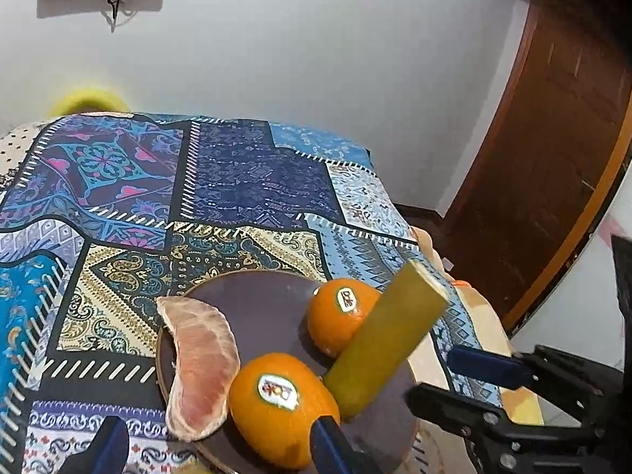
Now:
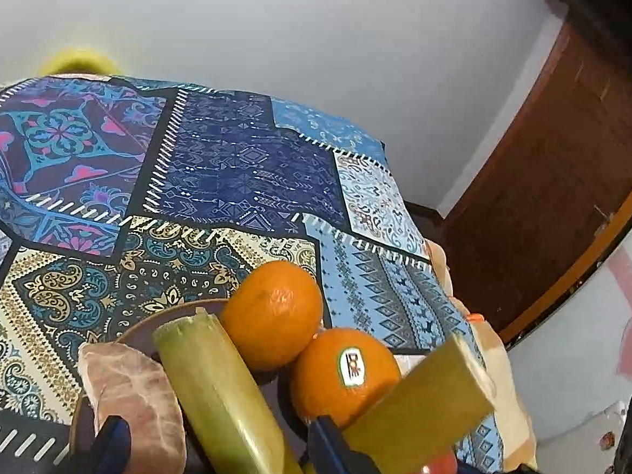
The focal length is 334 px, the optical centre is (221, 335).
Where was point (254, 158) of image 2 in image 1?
[261, 174]
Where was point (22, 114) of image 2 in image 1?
[70, 146]
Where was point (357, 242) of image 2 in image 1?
[351, 231]
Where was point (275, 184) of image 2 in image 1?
[280, 192]
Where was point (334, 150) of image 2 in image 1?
[326, 161]
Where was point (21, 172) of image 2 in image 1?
[81, 190]
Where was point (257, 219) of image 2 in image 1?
[270, 219]
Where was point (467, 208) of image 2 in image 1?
[462, 205]
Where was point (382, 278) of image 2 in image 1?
[375, 257]
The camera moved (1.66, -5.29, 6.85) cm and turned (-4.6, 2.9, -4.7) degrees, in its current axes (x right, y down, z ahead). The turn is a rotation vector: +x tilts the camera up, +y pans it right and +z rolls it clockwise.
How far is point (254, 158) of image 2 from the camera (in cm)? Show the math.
Match in image 1: (261, 174)
Lens distortion: too large to triangulate
Depth ≈ 31.6 cm
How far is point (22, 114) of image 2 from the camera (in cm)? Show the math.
Match in image 1: (70, 146)
Lens distortion: too large to triangulate
Depth ≈ 22.9 cm
